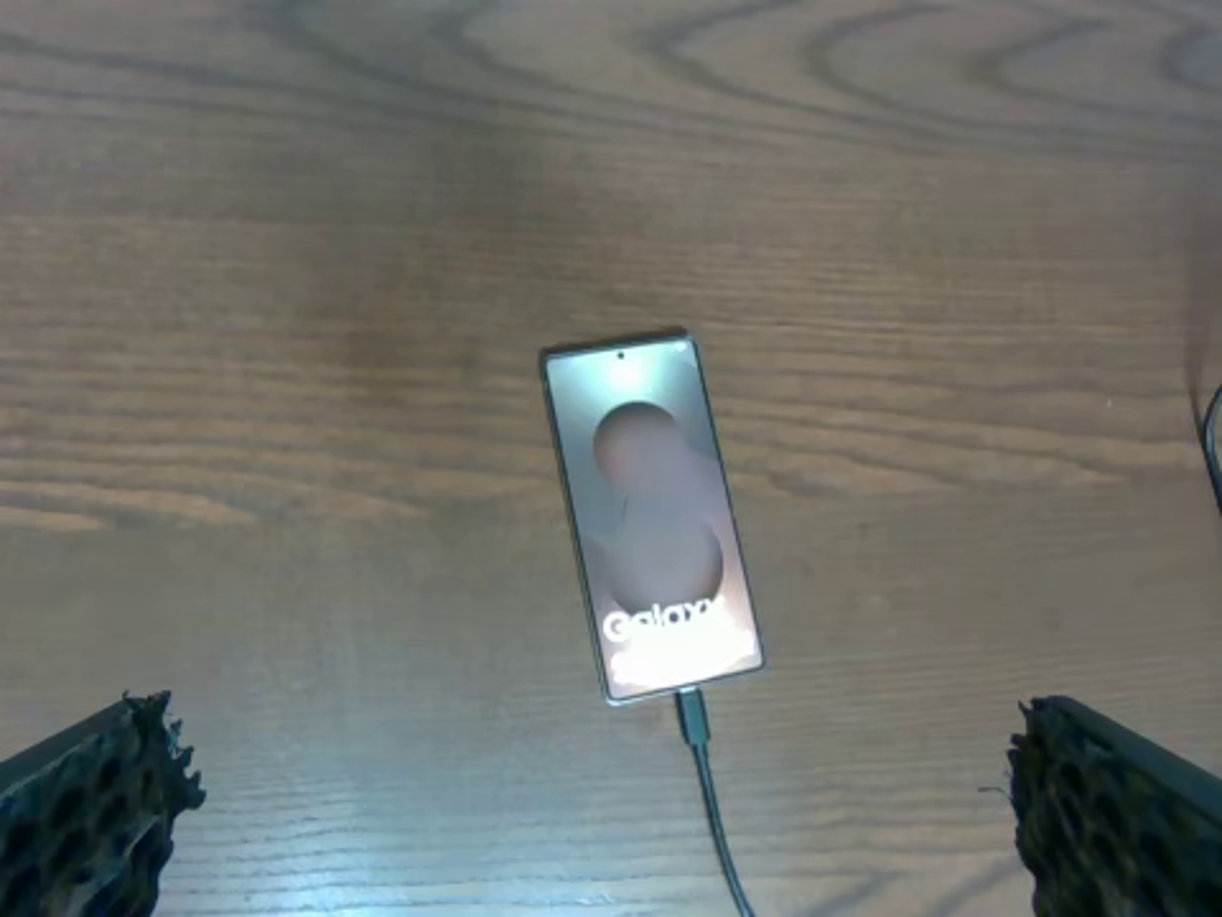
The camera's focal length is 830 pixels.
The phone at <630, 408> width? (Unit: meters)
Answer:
roughly 0.075 m
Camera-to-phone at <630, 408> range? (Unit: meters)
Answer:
roughly 0.391 m
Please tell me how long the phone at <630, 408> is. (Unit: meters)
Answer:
roughly 0.164 m
